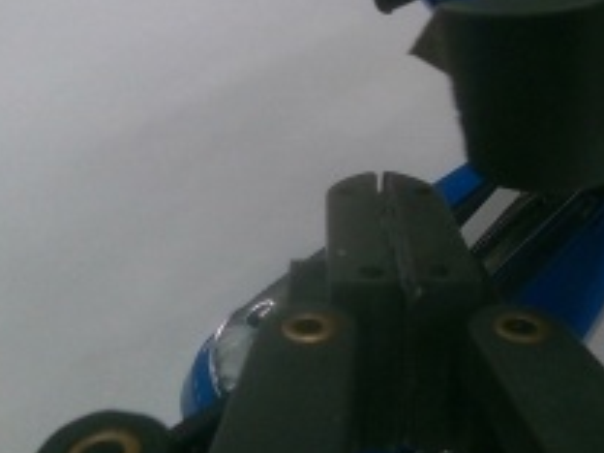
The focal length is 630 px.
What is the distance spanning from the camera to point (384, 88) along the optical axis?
215mm

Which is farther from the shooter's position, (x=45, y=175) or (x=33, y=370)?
(x=45, y=175)

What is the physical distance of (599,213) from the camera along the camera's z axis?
159mm

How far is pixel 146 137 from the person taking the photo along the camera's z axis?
18.2cm

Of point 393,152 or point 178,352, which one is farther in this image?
point 393,152

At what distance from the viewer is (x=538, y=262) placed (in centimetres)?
13.5

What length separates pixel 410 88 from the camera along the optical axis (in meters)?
0.217

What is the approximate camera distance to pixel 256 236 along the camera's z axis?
162 millimetres

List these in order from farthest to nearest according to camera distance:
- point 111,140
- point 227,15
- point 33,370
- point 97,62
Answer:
point 227,15 > point 97,62 > point 111,140 > point 33,370

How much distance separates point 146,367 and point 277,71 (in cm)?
11.8

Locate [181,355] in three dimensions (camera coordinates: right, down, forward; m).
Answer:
(-0.026, 0.027, 0.137)

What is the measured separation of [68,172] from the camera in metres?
0.169

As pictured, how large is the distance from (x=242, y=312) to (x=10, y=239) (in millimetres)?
67

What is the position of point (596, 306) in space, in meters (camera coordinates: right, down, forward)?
(0.070, 0.019, 0.148)

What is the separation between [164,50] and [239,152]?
57mm

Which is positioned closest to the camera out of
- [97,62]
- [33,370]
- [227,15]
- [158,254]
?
[33,370]

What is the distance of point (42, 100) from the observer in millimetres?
187

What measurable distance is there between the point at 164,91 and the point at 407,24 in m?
0.107

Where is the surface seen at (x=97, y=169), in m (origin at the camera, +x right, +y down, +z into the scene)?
(-0.055, -0.015, 0.170)

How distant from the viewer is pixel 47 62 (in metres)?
0.200

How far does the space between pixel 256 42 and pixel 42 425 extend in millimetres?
150

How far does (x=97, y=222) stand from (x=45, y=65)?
0.235 feet

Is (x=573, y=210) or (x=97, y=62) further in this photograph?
(x=97, y=62)
